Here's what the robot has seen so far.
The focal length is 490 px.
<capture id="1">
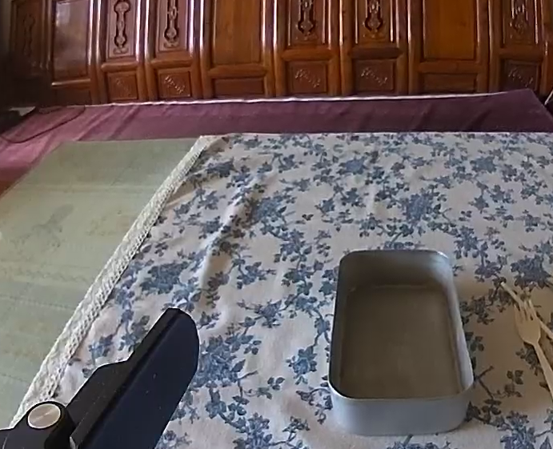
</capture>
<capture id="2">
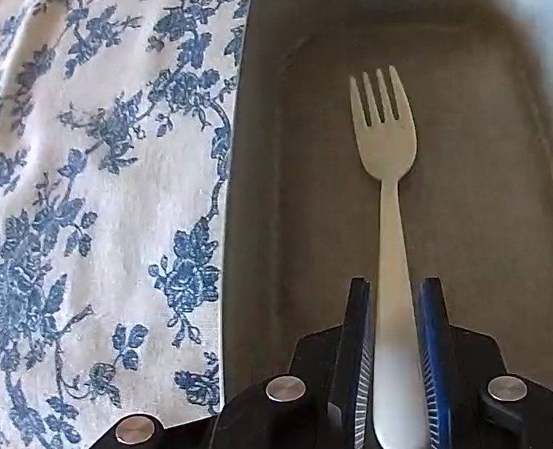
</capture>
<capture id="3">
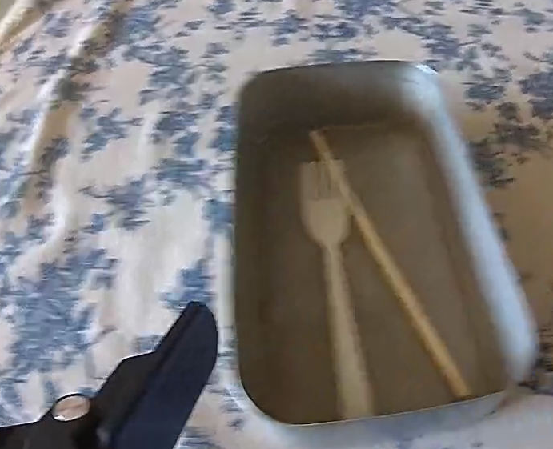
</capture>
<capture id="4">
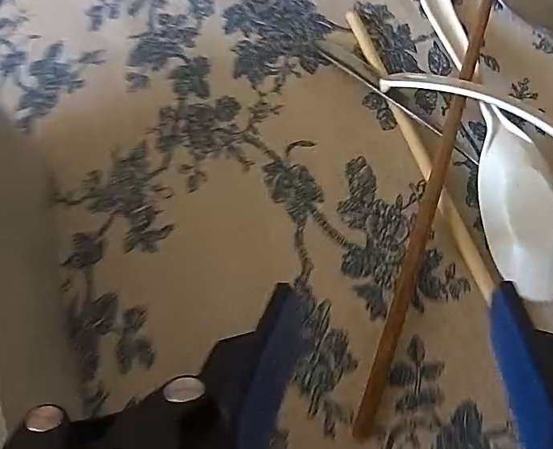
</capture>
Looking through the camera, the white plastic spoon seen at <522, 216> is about 14.7cm away.
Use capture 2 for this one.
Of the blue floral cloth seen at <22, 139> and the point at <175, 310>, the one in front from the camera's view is the point at <175, 310>.
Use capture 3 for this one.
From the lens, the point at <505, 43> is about 37.4cm away.
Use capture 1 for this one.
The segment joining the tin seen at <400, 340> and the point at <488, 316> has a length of 10.4cm.
